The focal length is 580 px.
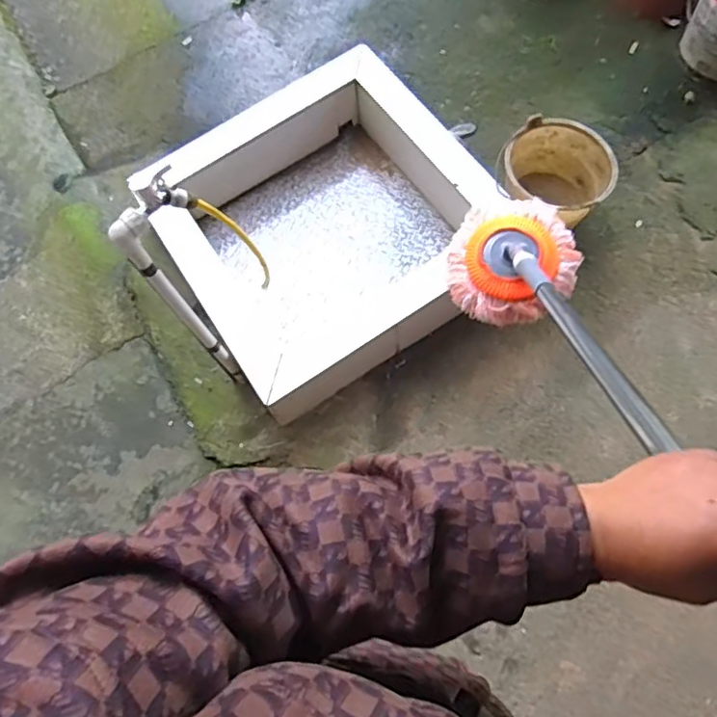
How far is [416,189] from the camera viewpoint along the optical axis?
1.63 m

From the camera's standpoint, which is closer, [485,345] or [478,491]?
[478,491]

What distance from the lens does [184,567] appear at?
0.25 m

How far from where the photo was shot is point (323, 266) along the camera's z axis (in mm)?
1561

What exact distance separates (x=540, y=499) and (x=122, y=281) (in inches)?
57.59

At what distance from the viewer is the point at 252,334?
146.8 cm

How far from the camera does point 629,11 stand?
1847mm

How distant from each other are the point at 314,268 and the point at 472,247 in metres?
0.60

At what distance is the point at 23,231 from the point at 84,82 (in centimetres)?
66.0

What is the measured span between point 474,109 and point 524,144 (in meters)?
0.29

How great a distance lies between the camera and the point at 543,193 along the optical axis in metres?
1.69

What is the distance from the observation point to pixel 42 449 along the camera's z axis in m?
1.38

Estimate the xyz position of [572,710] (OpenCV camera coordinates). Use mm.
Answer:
(432, 710, 1161)

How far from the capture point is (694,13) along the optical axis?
5.470 ft

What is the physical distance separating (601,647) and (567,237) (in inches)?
33.26

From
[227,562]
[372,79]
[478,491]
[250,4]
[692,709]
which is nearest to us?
[227,562]

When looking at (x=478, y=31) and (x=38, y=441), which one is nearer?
(x=38, y=441)

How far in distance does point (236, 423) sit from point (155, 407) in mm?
204

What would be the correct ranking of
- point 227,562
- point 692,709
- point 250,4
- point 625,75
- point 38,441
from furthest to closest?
point 250,4, point 625,75, point 38,441, point 692,709, point 227,562

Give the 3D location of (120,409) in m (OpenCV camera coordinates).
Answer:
(-0.583, 0.124, 1.414)

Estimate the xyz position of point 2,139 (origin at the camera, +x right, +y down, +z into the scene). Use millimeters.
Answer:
(-1098, -676, 1776)

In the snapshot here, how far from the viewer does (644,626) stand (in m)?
1.20
